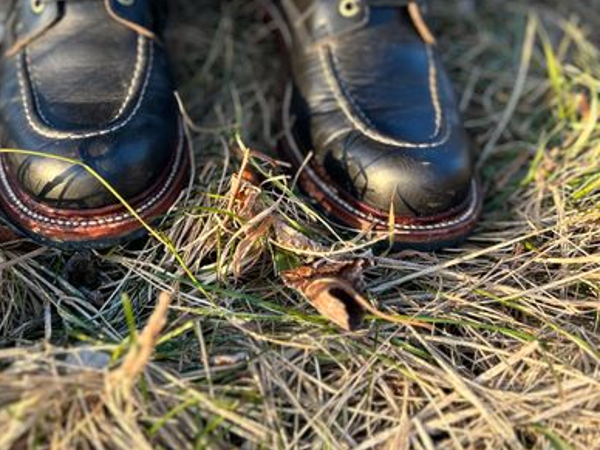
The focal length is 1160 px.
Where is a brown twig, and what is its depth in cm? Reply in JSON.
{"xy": [144, 344], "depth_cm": 53.5}
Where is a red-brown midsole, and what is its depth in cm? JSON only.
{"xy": [344, 200], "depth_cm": 66.3}
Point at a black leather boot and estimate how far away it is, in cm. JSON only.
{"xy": [84, 34], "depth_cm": 67.9}
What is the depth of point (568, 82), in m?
0.782
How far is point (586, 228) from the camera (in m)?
0.659
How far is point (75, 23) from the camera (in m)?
0.683
